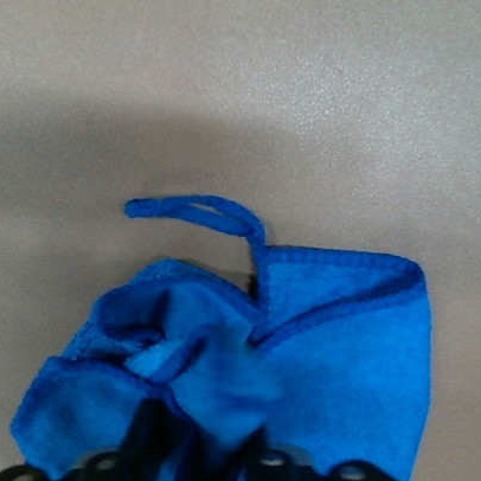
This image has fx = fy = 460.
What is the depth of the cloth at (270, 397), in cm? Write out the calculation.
Physical size ~ 12.2 cm
Edge pixels: (77, 333), (418, 446)
Size in pixels = sqrt((418 - 77)**2 + (446 - 333)**2) = 359 px
Depth = focal length * physical size / size in pixels = 460 * 12.2 / 359 = 15.6 cm
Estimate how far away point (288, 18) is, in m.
0.14
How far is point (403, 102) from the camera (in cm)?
14.8
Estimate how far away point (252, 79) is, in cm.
14.6
